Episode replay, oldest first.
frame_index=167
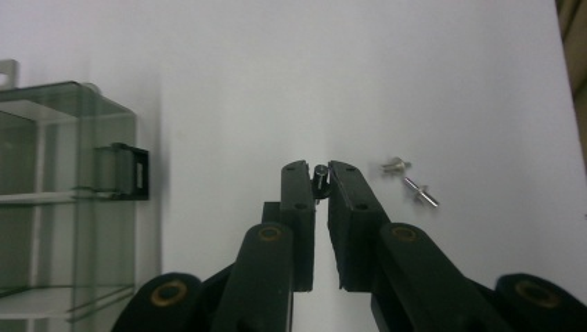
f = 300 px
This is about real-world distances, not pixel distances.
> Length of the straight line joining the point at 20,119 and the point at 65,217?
2.3 inches
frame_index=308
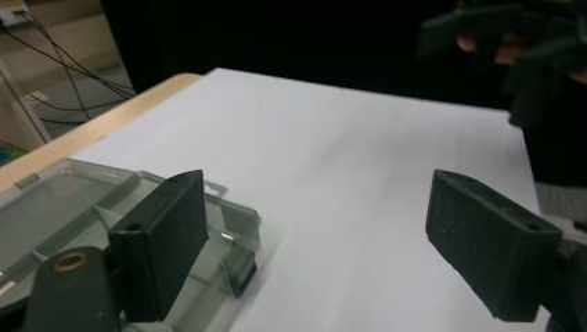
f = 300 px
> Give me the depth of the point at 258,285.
9.2 inches
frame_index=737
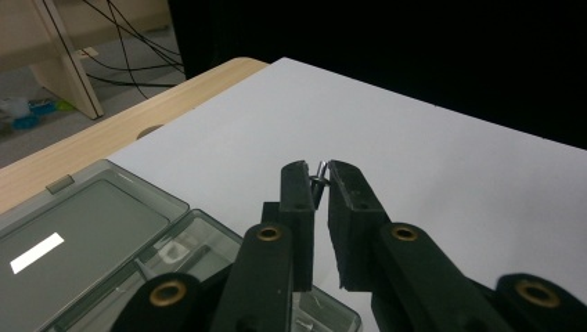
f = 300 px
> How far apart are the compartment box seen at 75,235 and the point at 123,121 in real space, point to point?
7.8 inches
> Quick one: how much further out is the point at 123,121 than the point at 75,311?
8.8 inches
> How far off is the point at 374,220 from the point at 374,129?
12.1 inches
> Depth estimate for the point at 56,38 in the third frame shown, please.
46.5 inches
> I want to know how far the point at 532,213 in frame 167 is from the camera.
5.5 inches
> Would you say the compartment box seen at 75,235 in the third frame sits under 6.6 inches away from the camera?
no
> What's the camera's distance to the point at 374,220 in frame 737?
2.8 inches
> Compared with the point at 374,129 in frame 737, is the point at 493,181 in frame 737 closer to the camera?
yes
